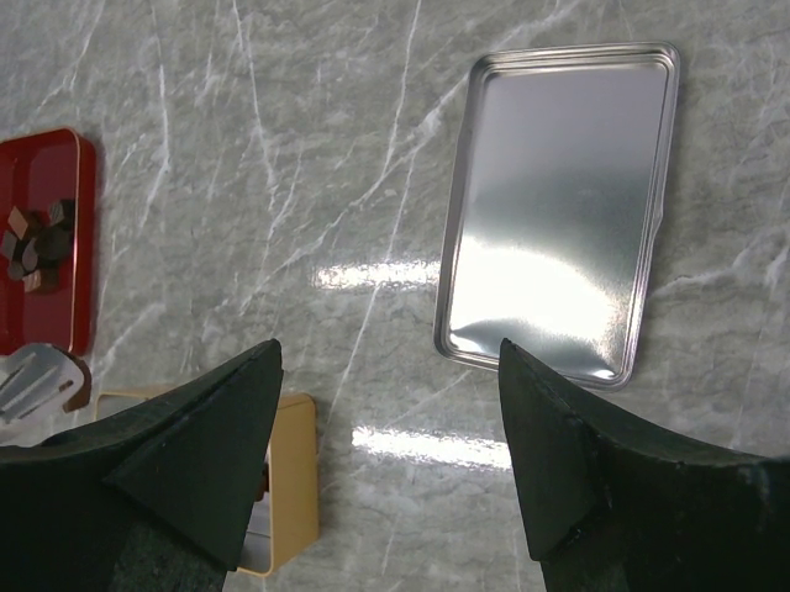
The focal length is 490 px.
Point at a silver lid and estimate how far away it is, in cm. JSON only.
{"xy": [562, 210], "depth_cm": 28.9}
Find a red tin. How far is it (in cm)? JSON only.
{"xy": [56, 173], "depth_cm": 51.7}
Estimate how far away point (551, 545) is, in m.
0.092
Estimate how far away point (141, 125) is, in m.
0.461
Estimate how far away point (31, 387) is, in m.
0.295
